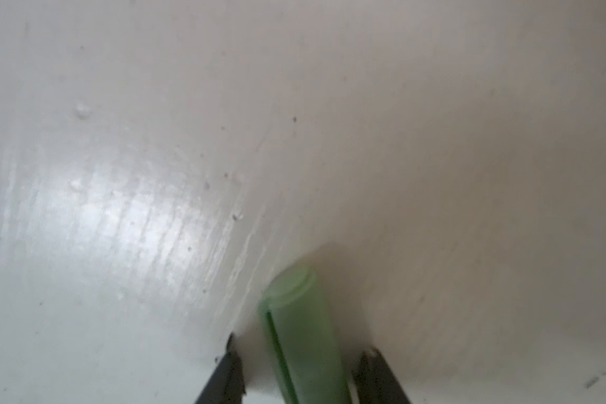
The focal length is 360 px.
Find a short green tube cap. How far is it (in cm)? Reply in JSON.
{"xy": [310, 372], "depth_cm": 8.5}
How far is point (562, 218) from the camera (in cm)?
8.5
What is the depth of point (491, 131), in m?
0.079
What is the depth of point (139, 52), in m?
0.073
